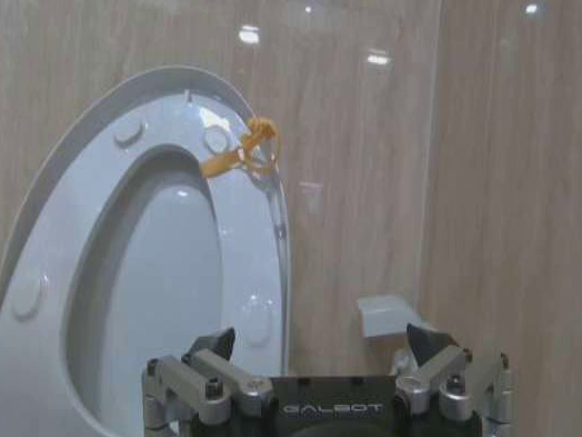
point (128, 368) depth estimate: 51.4 centimeters.
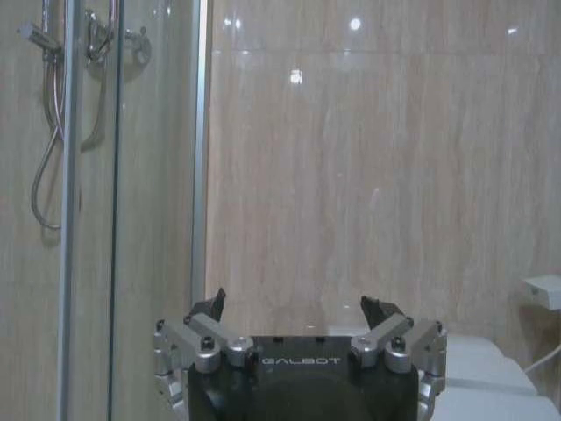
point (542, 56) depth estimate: 82.2 centimeters.
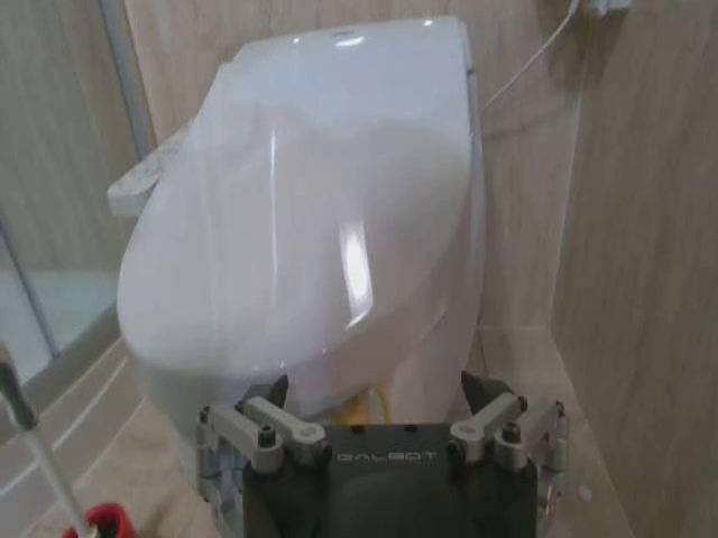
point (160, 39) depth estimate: 83.0 centimeters.
